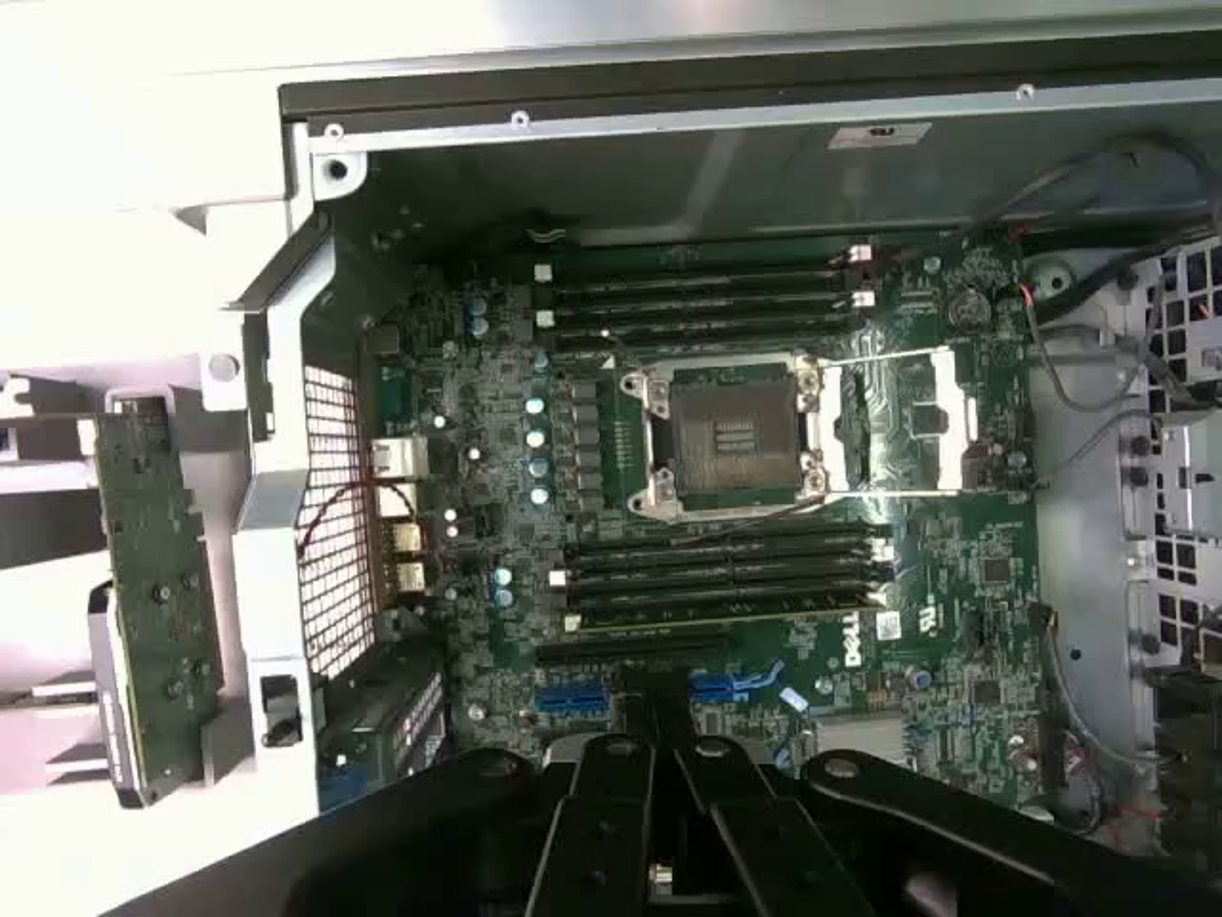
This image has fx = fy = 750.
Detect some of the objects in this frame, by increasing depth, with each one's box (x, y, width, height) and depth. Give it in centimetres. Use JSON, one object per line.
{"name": "black cable", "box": [959, 132, 263, 105], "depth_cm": 26.8}
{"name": "green circuit board", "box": [376, 239, 665, 565], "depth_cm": 35.1}
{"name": "black cable", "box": [1115, 338, 103, 73], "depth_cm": 35.3}
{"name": "black cable", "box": [1065, 764, 39, 73], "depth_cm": 36.3}
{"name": "black cable", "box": [1043, 615, 114, 153], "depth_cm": 36.3}
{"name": "black cable", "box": [1037, 224, 181, 101], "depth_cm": 37.0}

